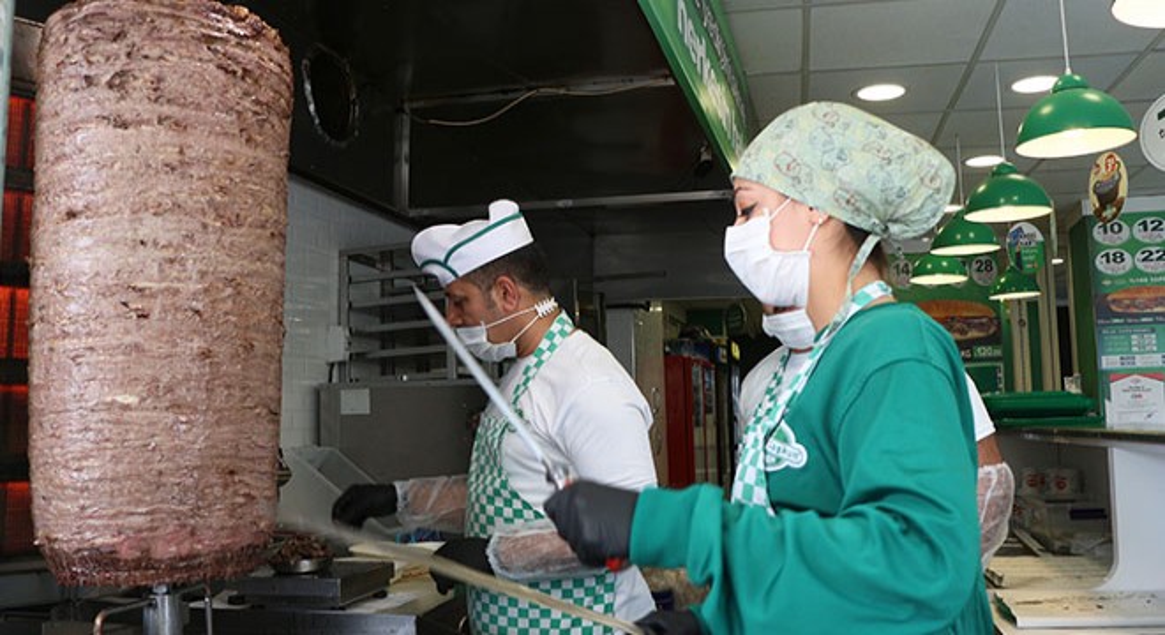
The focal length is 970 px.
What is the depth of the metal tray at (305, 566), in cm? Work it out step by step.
Opposite edges: (271, 567), (330, 565)
True size ≈ 13.7 cm
Apparent size = √((330 - 271)² + (567 - 565)²) = 59 px
Depth = focal length × true size / apparent size = 970 × 13.7 / 59 = 225.2 cm
